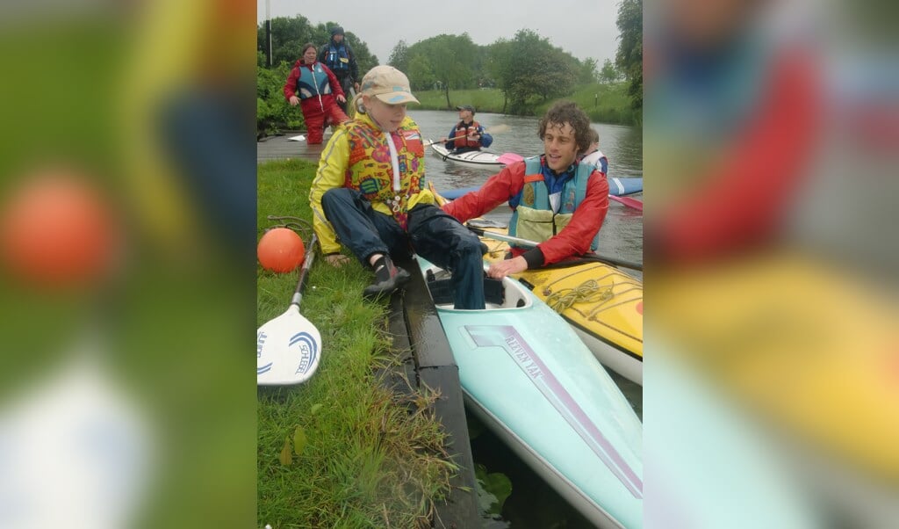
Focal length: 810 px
**Question:** Does the beige baseball cap located at [387, 85] surpass 30cm in width?
[A] Yes
[B] No
**Answer:** B

**Question:** how far the paddle shaft located at [533, 243] from the coiled yellow rope located at [579, 295]
[A] 107cm
[B] 51cm
**Answer:** B

**Question:** In the real world, how long is the beige baseball cap located at [387, 85]?
[A] 15cm
[B] 9cm
[C] 27cm
[D] 5cm
**Answer:** C

**Question:** how far away is the coiled yellow rope located at [579, 295] from the camera in this shot
[A] 394cm
[B] 93cm
[C] 191cm
**Answer:** A

